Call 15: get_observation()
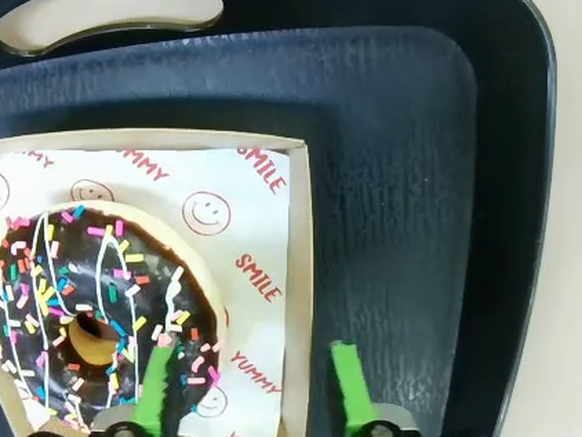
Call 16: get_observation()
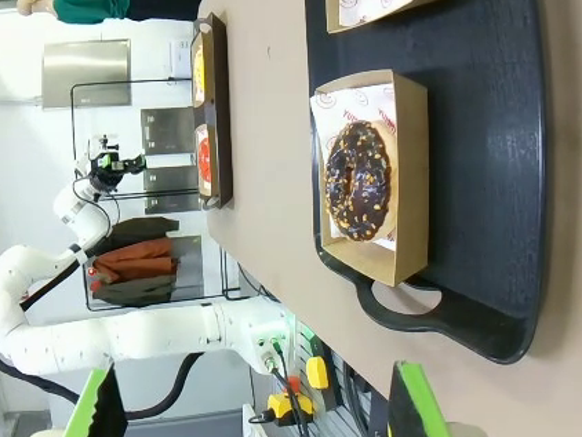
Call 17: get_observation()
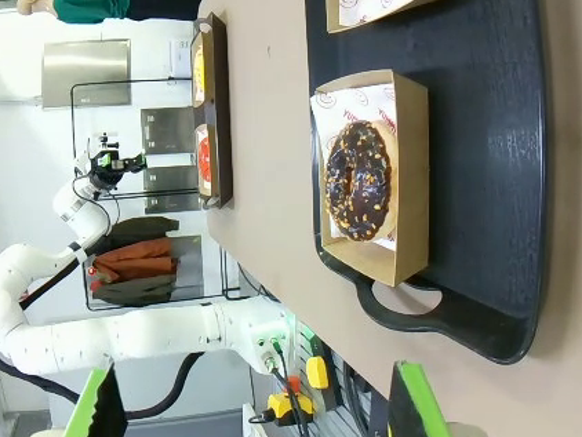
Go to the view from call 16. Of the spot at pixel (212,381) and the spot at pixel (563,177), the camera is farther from the spot at pixel (212,381).
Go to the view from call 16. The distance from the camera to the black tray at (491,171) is 282 mm.
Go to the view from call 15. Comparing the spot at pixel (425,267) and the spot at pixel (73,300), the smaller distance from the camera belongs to the spot at pixel (73,300).
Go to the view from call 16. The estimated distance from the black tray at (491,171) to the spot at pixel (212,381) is 4362 mm.
